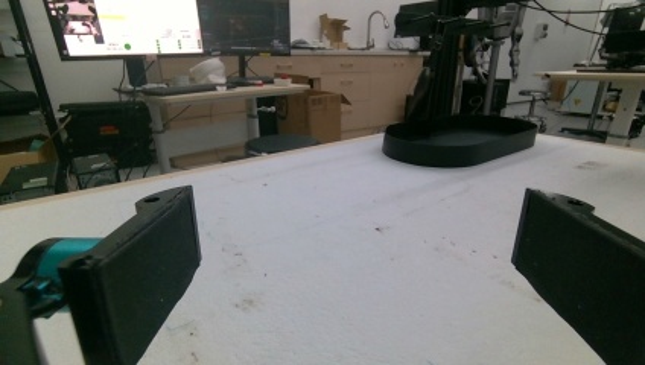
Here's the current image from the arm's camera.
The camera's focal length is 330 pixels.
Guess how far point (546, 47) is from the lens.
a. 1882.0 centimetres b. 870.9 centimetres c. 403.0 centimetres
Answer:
c. 403.0 centimetres
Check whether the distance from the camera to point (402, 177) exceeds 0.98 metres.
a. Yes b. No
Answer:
b. No
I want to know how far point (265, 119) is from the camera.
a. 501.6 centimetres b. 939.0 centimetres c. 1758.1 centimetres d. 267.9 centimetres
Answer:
d. 267.9 centimetres
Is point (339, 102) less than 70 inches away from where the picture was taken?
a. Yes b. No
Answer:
b. No
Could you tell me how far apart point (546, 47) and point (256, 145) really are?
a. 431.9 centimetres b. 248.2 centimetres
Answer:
a. 431.9 centimetres
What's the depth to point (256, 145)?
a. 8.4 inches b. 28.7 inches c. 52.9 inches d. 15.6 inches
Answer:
c. 52.9 inches
